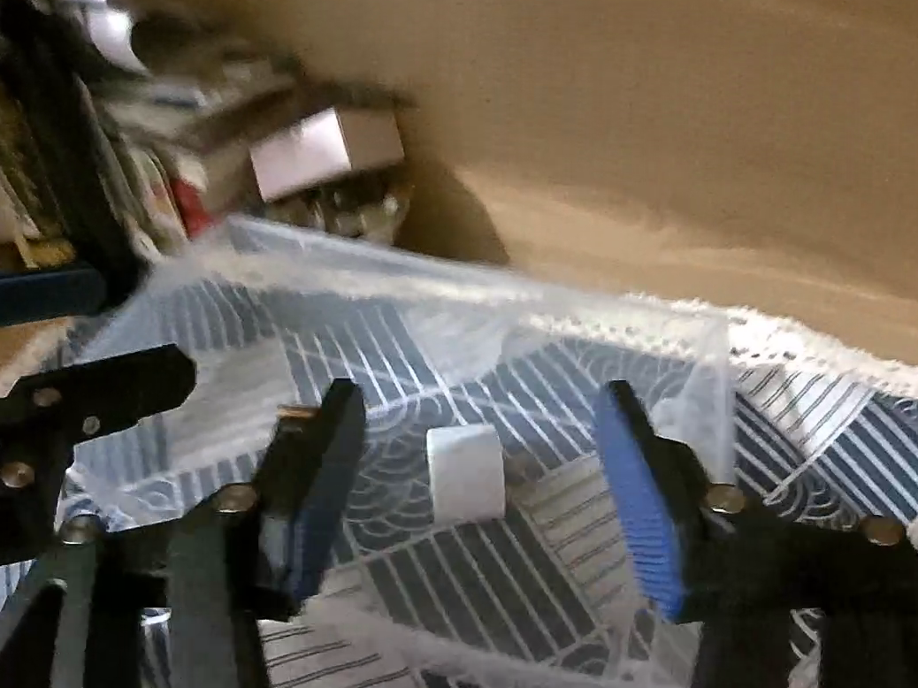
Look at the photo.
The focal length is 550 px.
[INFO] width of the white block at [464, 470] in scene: 1.2 inches
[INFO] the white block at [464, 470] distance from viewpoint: 8.1 inches
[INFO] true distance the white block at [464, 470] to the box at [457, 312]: 4.4 inches
